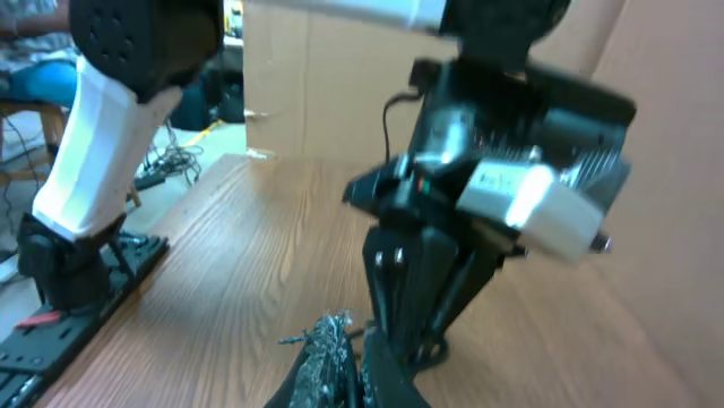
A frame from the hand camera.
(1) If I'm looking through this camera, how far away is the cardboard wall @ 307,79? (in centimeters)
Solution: 87.9
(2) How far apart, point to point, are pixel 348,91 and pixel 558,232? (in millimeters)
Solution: 804
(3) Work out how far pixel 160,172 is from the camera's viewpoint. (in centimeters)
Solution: 260.4
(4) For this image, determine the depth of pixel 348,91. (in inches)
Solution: 34.8
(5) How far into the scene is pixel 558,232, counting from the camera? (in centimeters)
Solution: 13.7
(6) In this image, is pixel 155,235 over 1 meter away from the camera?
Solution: No.
